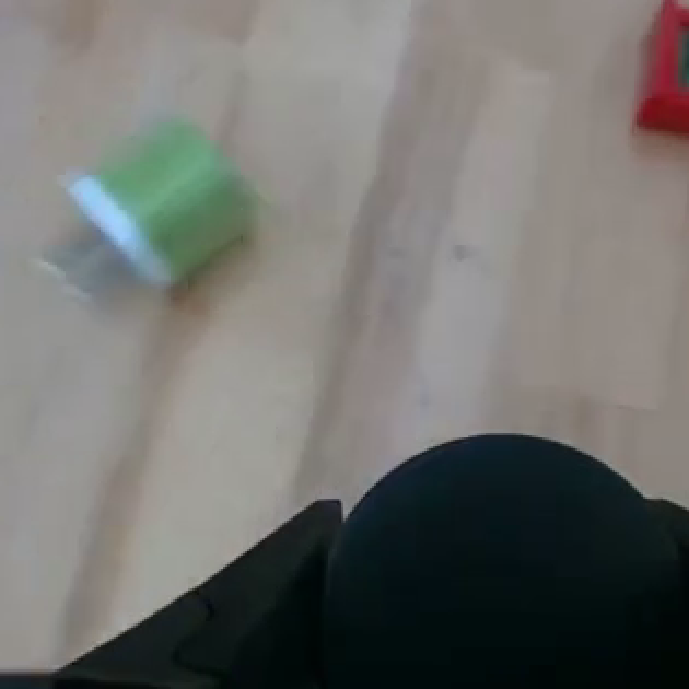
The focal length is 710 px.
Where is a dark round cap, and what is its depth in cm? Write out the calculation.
Position in the image: (506, 655)
Opposite edges: (322, 611), (683, 611)
Apparent span = 683 - 322 = 361 px
Real span: about 4.2 cm
Depth = focal length * real span / apparent span = 710 * 4.2 / 361 = 8.3 cm
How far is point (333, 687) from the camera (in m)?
0.08
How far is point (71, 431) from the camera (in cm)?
18.7
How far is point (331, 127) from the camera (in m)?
0.21
